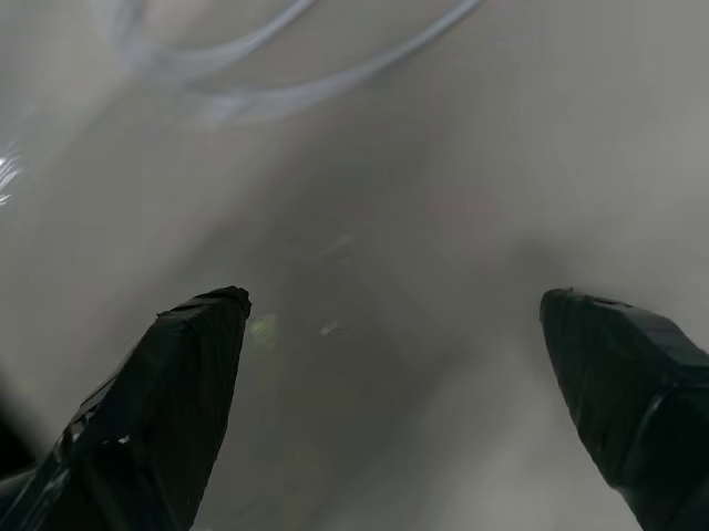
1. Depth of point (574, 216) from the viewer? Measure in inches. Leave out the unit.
4.2
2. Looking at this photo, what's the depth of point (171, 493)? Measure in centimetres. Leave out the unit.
6.2
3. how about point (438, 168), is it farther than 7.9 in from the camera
no
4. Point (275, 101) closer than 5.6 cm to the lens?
no
